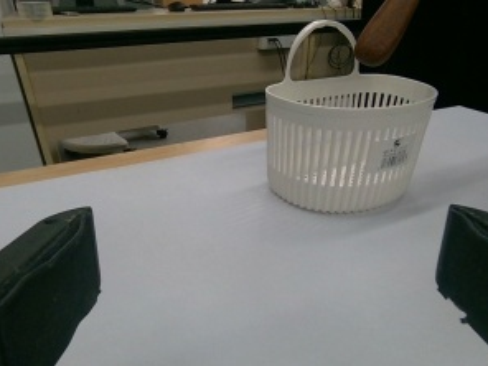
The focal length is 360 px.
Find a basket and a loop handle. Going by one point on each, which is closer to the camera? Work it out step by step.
Basket: pixel (350, 144), depth ≈ 29.3 cm
Loop handle: pixel (323, 42), depth ≈ 159.8 cm
Depths: 29.3 < 159.8
Closer: basket
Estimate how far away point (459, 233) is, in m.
0.079
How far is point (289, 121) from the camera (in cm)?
30.9
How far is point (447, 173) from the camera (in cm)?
40.2
